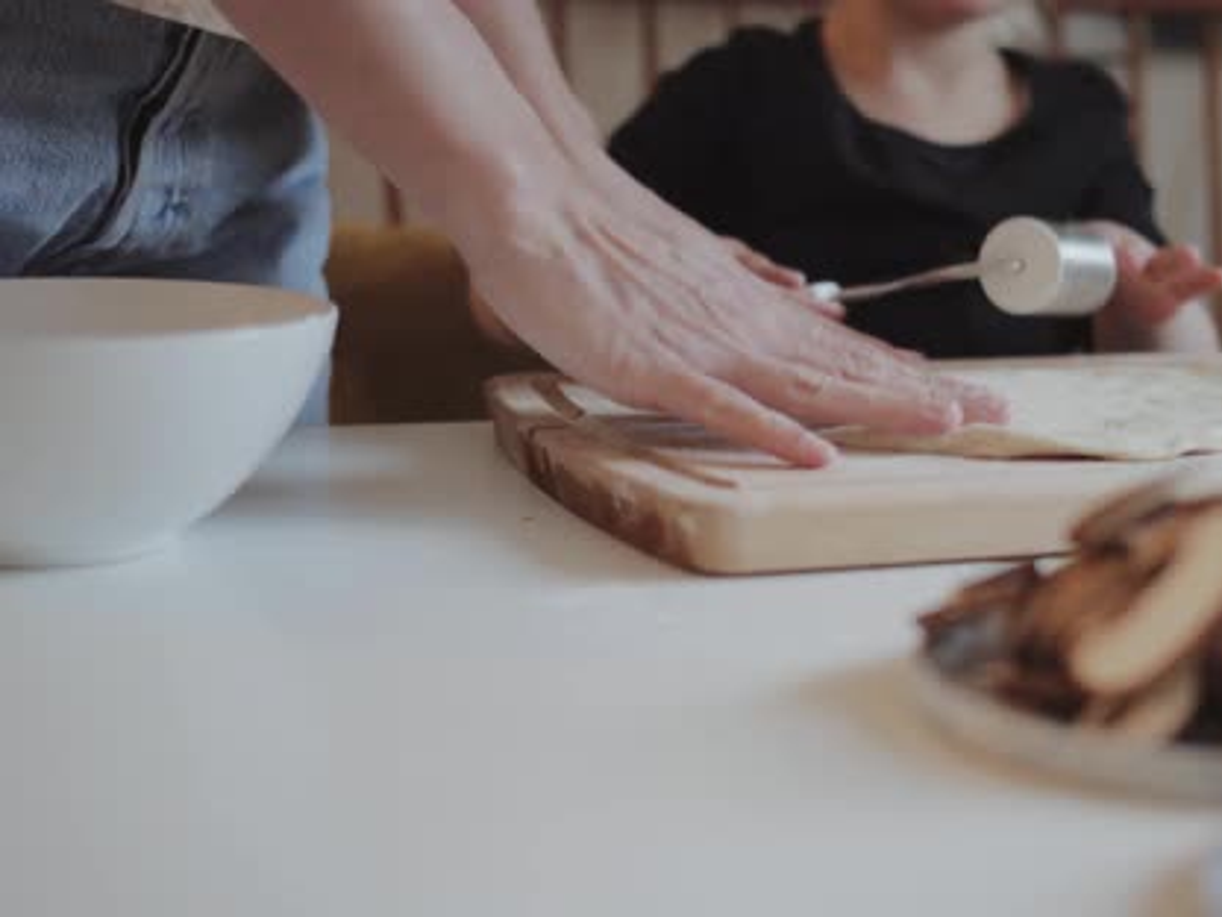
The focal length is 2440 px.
Input: distance between the wooden cutting board at pixel (1044, 495) and the flattened dough at pixel (1123, 412)? [m]
Output: The distance is about 0.172 m.
Input: How wide must the gripper open to fit around the rolling pin at pixel (1014, 271)? [m]
Output: About 0.045 m, judging by the image.
Input: How distant is the rolling pin at pixel (1014, 271) from the sliced mushroom at pixel (1167, 609)? [m]
Output: About 0.546 m, straight-line.
Input: Camera-to-flattened dough at pixel (1123, 412) range? [m]
Output: 1.020 m from the camera.
